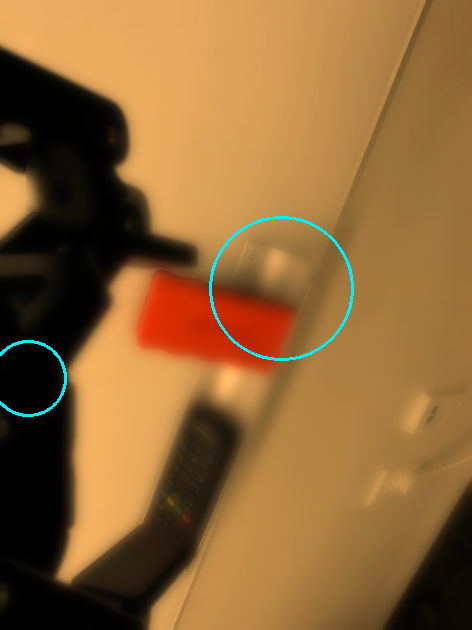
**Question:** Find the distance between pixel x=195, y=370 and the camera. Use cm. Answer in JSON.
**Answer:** {"answer_cm": 41.5}

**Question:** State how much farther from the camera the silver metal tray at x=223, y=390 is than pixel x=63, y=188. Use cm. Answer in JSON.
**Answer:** {"answer_cm": 30.9}

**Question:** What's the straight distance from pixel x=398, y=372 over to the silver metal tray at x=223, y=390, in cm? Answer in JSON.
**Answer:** {"answer_cm": 28.5}

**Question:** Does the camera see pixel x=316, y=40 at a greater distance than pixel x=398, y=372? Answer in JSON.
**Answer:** {"answer": false}

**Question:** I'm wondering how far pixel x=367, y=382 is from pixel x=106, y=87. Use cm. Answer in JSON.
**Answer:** {"answer_cm": 43.2}

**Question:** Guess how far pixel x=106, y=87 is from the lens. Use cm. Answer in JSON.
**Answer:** {"answer_cm": 30.4}

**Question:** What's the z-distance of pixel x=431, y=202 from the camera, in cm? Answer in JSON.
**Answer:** {"answer_cm": 48.4}

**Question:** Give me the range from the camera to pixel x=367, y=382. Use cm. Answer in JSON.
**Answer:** {"answer_cm": 58.2}

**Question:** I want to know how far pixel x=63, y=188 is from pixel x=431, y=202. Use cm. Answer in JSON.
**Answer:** {"answer_cm": 44.8}

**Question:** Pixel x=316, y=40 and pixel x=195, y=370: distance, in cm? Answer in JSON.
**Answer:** {"answer_cm": 27.1}

